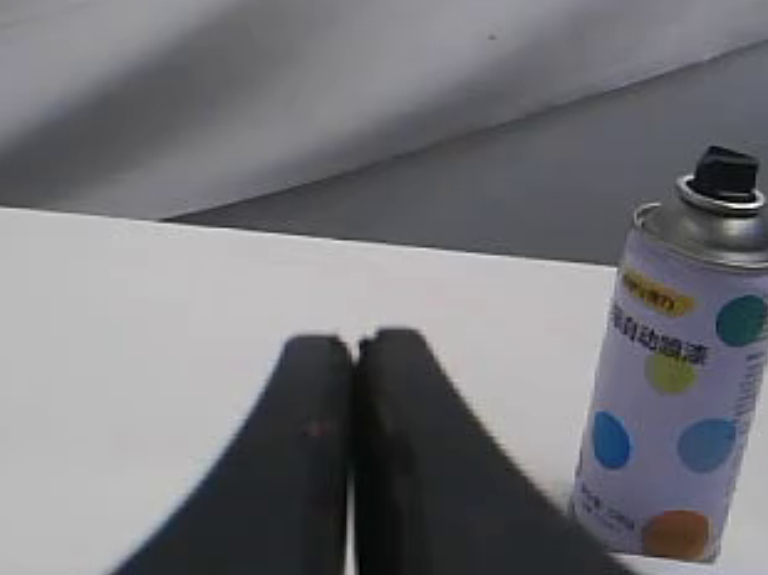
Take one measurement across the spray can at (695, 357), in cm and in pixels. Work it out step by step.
True size ~ 5.8 cm
Edge pixels: (606, 335), (764, 374)
Size in the image = sqrt((764 - 606)**2 + (374 - 335)**2) = 163 px
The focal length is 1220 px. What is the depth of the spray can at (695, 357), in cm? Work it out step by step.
Depth = focal length * true size / size in the image = 1220 * 5.8 / 163 = 43.4 cm
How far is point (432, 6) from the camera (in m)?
0.940
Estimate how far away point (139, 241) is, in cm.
69.1
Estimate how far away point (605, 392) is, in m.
0.465
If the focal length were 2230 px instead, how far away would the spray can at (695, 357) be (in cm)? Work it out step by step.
Depth = focal length * true size / size in the image = 2230 * 5.8 / 163 = 79.3 cm
